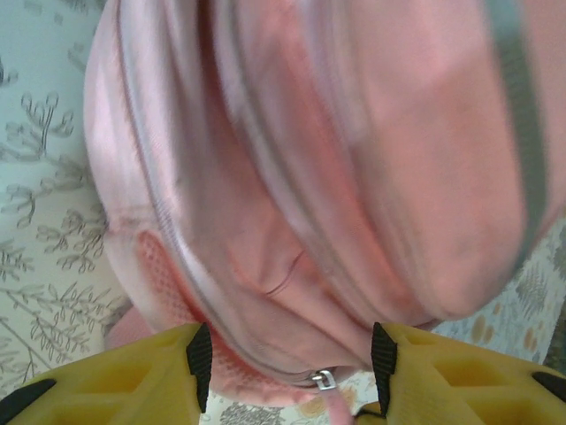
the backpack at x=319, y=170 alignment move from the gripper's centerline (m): right by 0.010, then up by 0.031
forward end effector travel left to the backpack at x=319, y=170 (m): 0.050
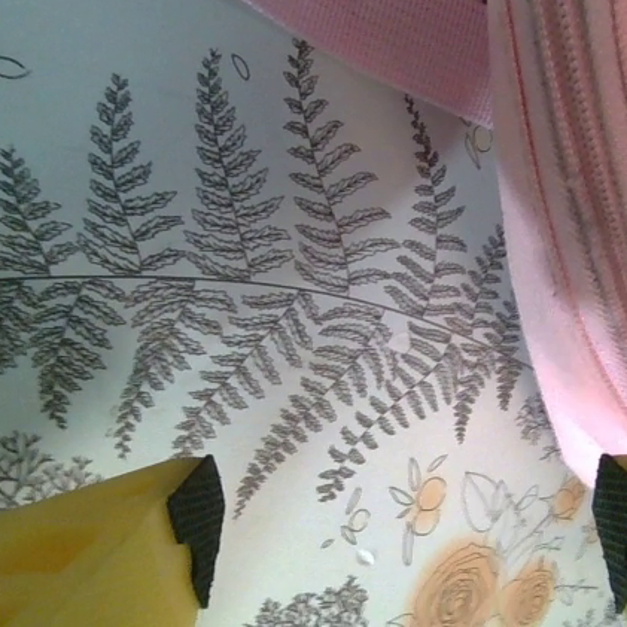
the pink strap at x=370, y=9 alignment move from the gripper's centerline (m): left by 0.009, then up by 0.068
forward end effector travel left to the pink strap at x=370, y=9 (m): 0.068
